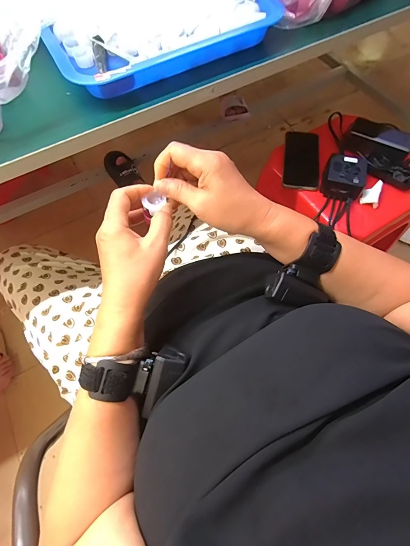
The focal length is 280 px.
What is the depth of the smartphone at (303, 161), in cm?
61.3
